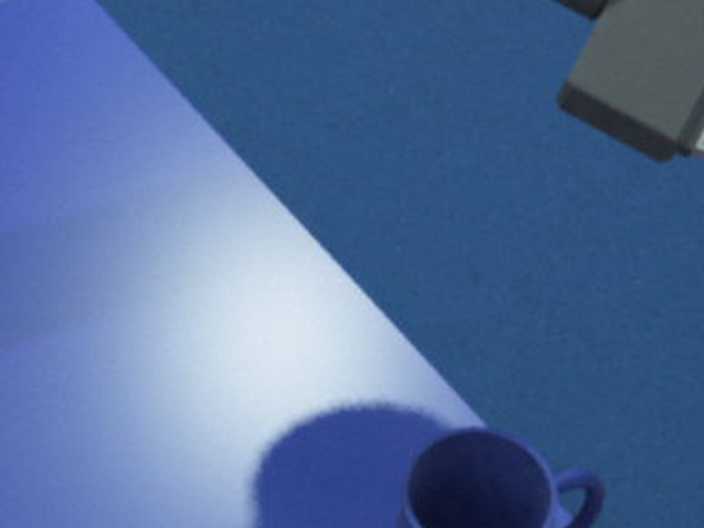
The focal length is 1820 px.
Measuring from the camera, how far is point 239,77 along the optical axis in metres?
2.119

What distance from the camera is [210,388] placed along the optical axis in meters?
1.006

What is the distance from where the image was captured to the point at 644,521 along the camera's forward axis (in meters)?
1.764

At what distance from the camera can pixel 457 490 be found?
35.75 inches

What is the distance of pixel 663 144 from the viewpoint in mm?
830
